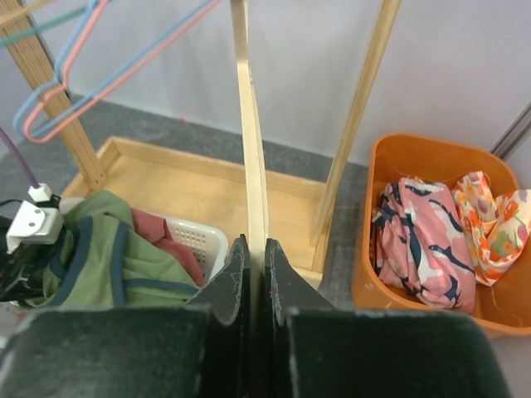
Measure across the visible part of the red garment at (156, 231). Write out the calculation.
True span ≈ 16.1 cm
Endpoints: (132, 210), (202, 270)
Span in the image = √((202 − 132)² + (270 − 210)²) = 92 px
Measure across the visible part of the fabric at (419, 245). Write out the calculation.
True span ≈ 16.6 cm
Endpoints: (376, 248), (465, 242)
Span in the image = √((465 − 376)² + (248 − 242)²) = 89 px
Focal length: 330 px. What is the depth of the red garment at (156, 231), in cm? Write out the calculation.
Distance from the camera = focal length × true span ÷ span in the image = 330 × 16.1 ÷ 92 = 57.8 cm
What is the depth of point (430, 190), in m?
0.668
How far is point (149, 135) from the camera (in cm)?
88.6
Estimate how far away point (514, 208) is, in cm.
56.6
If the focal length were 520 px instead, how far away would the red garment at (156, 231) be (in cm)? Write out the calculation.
Distance from the camera = focal length × true span ÷ span in the image = 520 × 16.1 ÷ 92 = 91.0 cm
